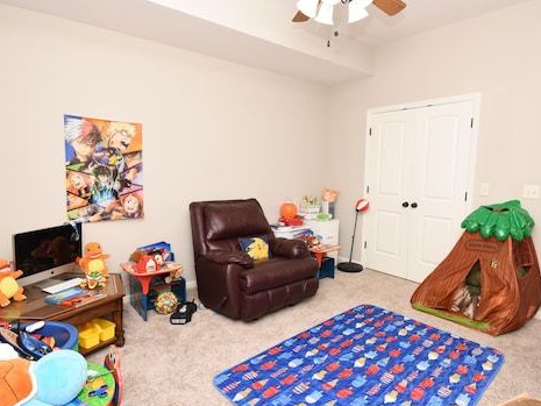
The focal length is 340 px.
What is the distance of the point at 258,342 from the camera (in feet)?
8.41

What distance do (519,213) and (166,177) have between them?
331cm

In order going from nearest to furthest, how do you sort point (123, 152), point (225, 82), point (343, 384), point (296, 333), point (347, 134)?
1. point (343, 384)
2. point (296, 333)
3. point (123, 152)
4. point (225, 82)
5. point (347, 134)

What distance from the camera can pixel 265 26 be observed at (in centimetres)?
317

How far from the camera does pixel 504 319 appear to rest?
8.50 ft

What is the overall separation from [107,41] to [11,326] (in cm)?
240

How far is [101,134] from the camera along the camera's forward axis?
309 centimetres

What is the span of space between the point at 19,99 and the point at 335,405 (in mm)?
3092

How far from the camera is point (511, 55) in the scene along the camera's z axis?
120 inches

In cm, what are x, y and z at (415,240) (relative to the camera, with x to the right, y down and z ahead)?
(172, 44, 386)

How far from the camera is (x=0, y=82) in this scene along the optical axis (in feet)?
8.72

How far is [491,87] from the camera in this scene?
126 inches

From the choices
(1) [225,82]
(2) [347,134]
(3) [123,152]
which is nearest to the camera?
(3) [123,152]

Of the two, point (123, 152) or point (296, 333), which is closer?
point (296, 333)

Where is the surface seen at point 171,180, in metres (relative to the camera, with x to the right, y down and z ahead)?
(-1.00, -0.22, 3.55)

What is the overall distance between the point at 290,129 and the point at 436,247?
231 cm

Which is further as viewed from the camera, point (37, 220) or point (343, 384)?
point (37, 220)

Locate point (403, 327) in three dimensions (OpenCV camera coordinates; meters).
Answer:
(1.12, 1.05, 2.76)

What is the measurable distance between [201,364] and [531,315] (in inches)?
109

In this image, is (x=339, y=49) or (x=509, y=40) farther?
(x=339, y=49)

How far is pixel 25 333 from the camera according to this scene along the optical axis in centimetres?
178

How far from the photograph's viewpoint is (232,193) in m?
4.01

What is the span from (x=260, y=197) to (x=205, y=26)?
1.98 metres
